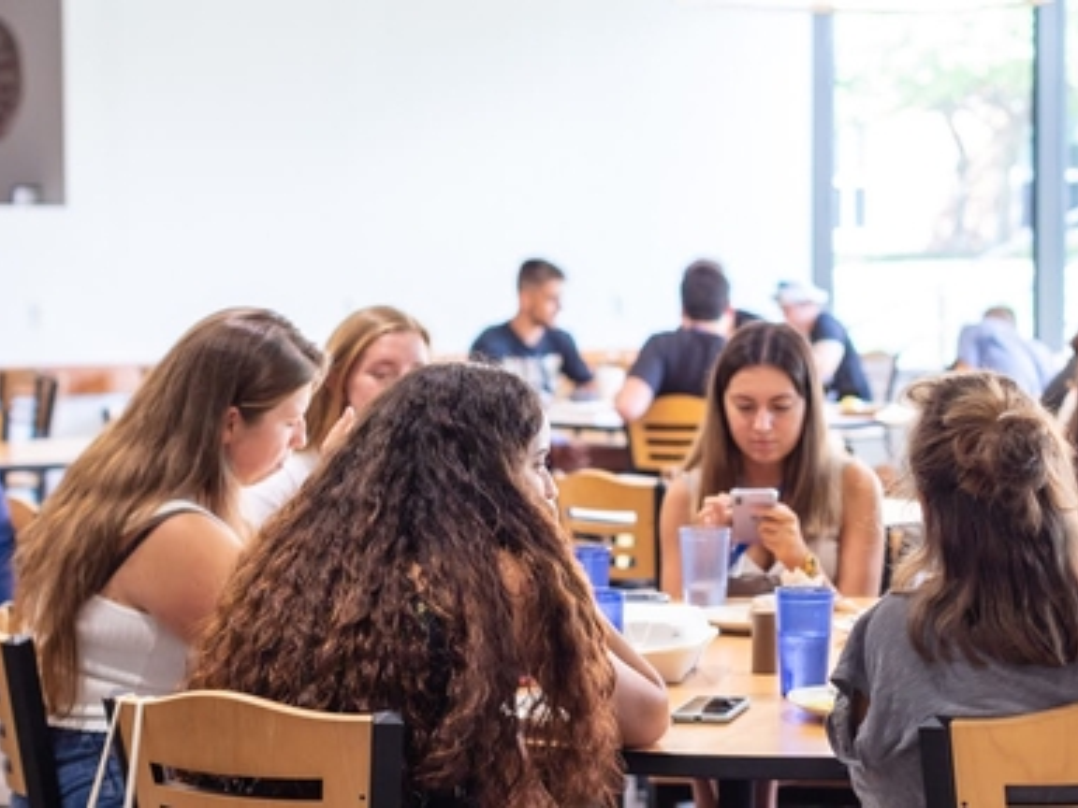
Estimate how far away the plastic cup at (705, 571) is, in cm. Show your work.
Edge pixels: (704, 526), (708, 606)
Real size ≈ 12.8 cm
Apparent size = √((708 − 704)² + (606 − 526)²) = 80 px
Focal length ≈ 2280 px
Depth = focal length × real size / apparent size = 2280 × 12.8 / 80 = 364.8 cm
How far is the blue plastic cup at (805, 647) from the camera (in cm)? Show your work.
Edge pixels: (805, 585), (805, 687)
Real size ≈ 13.5 cm
Apparent size = 687 − 585 = 102 px
Depth = focal length × real size / apparent size = 2280 × 13.5 / 102 = 301.8 cm
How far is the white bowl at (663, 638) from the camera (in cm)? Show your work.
Edge pixels: (621, 633), (718, 633)
Real size ≈ 14.0 cm
Apparent size = 718 − 621 = 97 px
Depth = focal length × real size / apparent size = 2280 × 14.0 / 97 = 329.1 cm
